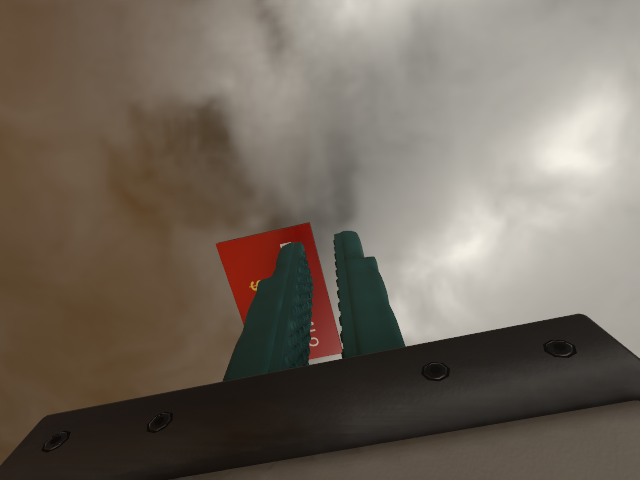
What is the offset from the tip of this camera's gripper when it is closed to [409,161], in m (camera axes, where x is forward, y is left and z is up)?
(0.010, -0.044, 0.050)

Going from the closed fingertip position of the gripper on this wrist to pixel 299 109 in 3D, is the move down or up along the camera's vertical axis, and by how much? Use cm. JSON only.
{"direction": "up", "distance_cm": 7.4}

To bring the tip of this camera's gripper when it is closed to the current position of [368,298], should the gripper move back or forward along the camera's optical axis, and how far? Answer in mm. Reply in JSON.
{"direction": "back", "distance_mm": 70}

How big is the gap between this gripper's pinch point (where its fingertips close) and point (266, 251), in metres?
0.041

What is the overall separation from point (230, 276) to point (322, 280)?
0.172 ft

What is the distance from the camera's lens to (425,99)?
185mm

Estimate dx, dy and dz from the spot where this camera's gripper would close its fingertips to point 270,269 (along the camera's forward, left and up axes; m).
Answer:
(0.029, 0.030, -0.007)

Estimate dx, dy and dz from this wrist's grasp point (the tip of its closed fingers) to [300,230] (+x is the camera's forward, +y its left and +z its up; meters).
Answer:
(0.021, 0.012, 0.015)

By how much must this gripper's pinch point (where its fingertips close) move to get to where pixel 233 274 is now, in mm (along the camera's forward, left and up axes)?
(31, 51, -10)

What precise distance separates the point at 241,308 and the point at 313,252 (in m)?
0.055

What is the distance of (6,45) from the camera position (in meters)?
0.179

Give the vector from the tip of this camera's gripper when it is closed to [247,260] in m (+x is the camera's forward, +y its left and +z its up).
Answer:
(0.028, 0.042, -0.002)

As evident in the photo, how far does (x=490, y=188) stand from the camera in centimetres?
19.9

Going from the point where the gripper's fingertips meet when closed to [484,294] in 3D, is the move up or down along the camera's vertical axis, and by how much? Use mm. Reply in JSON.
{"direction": "down", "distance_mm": 22}

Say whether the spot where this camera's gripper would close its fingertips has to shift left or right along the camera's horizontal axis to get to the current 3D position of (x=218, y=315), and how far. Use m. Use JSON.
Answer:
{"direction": "left", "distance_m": 0.062}

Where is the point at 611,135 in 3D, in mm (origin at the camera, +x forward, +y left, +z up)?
(190, -146, 52)

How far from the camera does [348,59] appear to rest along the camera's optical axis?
180mm

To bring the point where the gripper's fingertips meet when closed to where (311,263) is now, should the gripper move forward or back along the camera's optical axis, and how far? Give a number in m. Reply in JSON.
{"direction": "forward", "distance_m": 0.028}

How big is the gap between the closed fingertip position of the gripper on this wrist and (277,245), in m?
0.036

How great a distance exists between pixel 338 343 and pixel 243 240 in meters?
0.085
